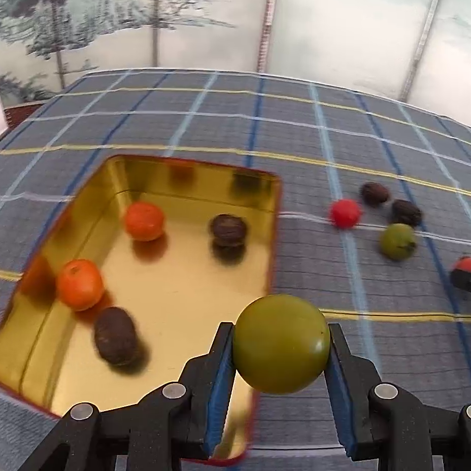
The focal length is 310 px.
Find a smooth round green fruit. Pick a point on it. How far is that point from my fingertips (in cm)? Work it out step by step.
Where the fingertips would meet: at (277, 331), depth ≈ 13.1 cm
Smooth round green fruit: at (399, 242), depth ≈ 27.8 cm
Forward = object depth - fingertip depth = 27.8 - 13.1 = 14.7 cm
Right of the fingertips ≈ 11.4 cm
Down from the fingertips ≈ -4.2 cm
Total distance = √(forward² + right² + down²) = √(14.7² + 11.4² + (-4.2)²) = 19.1 cm
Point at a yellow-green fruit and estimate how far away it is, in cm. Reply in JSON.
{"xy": [280, 345], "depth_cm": 9.5}
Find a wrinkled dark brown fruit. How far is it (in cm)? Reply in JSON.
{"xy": [404, 212], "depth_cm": 31.5}
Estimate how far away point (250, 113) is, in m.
0.46
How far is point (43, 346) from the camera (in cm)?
18.4
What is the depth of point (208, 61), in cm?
94.8
